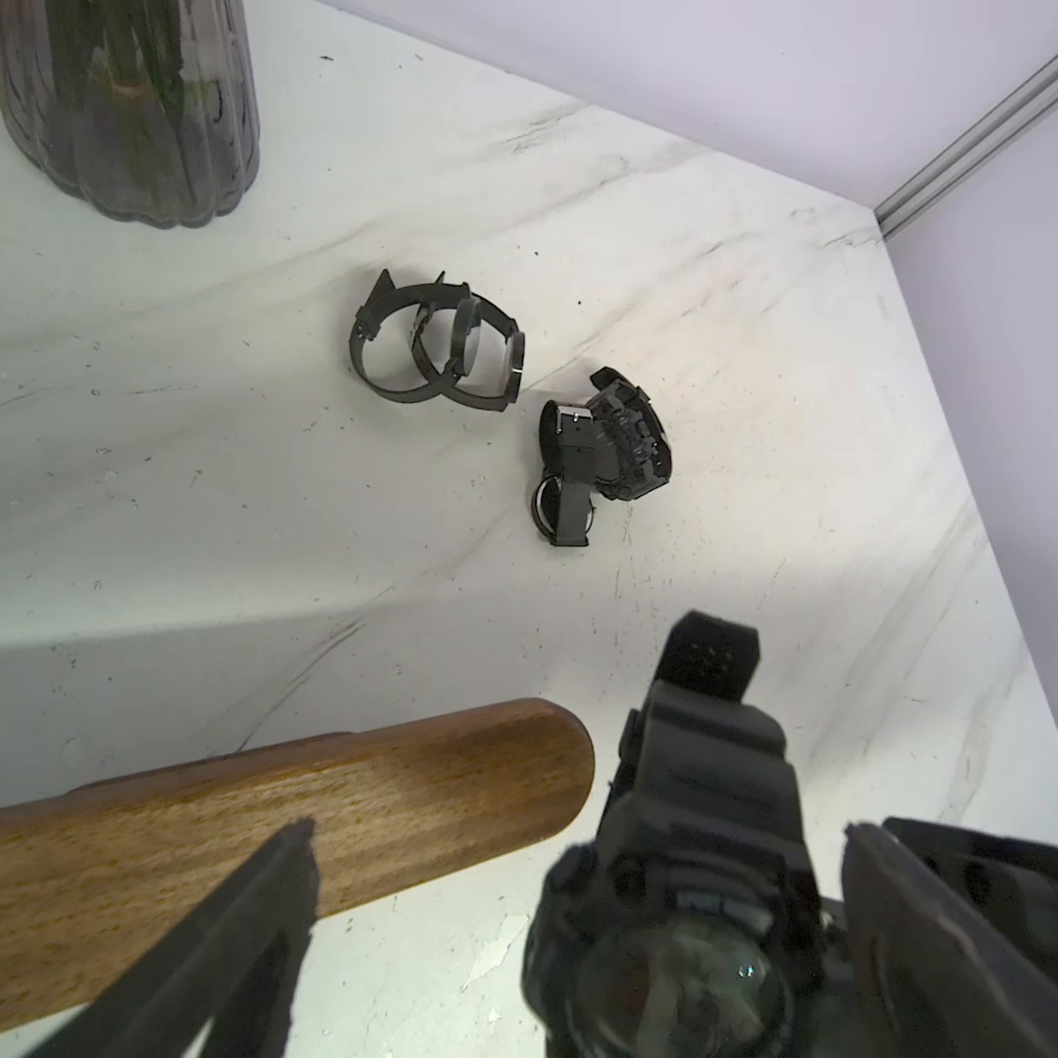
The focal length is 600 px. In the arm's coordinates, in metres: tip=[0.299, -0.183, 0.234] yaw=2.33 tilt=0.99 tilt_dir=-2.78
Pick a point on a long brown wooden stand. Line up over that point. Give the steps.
Long brown wooden stand: pixel (212, 823)
Going straight down, the gripper lands at: (574, 856)
Offset right in the picture ~ -0.053 m
Offset up in the picture ~ 0.004 m
Picture right, in the arm's axes = (cos(yaw), sin(yaw)) = (cos(2.33), sin(2.33)) = (-0.688, 0.725)
Picture up, in the arm's axes = (-sin(yaw), cos(yaw)) = (-0.725, -0.688)
Move = offset right * picture right + offset up * picture up = -0.053 * (-0.688, 0.725) + 0.004 * (-0.725, -0.688) = (0.034, -0.041) m
Target = tip + move = (0.299, -0.183) + (0.034, -0.041) = (0.333, -0.224) m
Length of the move = sqrt(0.034**2 + (-0.041)**2) = 0.053 m
Lined up to begin with (within 0.02 m)? 0.053 >= 0.02, so no
